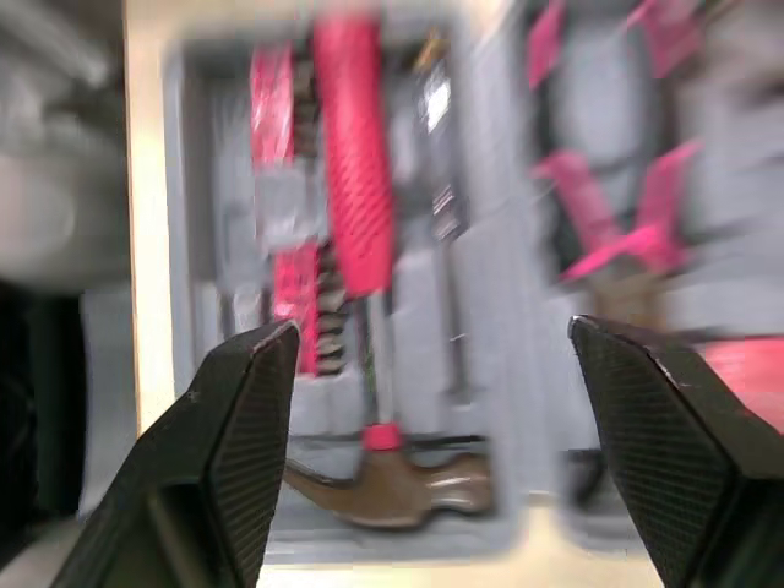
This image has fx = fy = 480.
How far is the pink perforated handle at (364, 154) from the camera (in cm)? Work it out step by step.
True span ≈ 2.3 cm
Edge pixels: (326, 158), (386, 153)
Apparent span = √((386 − 326)² + (158 − 153)²) = 60 px
Distance = focal length × true span ÷ apparent span = 480 × 2.3 ÷ 60 = 18.4 cm
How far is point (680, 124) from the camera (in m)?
0.17
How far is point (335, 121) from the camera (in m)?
0.18
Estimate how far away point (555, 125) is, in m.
0.17
